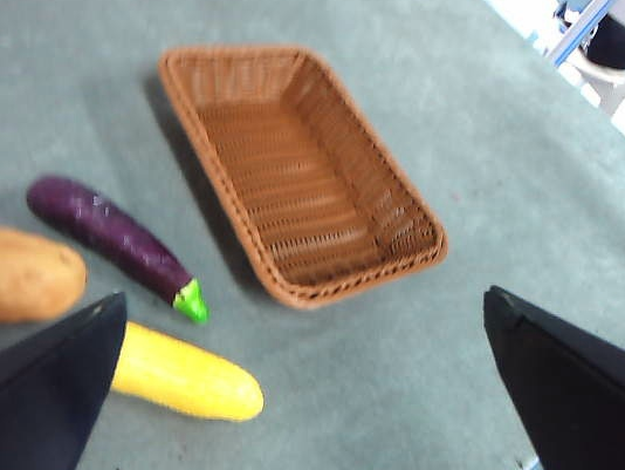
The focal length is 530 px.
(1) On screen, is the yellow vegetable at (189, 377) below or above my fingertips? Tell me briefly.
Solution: In the shot, the yellow vegetable at (189, 377) is below the fingertips.
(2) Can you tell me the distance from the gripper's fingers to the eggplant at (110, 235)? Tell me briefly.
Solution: About 306 mm.
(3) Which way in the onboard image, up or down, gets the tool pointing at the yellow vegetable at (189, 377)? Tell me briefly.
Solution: Needs to go down.
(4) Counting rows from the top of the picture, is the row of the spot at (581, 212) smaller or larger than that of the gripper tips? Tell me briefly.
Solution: The row number is smaller for the spot at (581, 212).
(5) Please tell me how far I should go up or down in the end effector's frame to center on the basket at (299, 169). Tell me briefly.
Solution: Move 96 mm down.
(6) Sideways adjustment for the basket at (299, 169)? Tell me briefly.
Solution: 9 mm to the left, more or less.
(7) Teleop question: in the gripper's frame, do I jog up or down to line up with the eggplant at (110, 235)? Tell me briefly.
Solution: Move down.
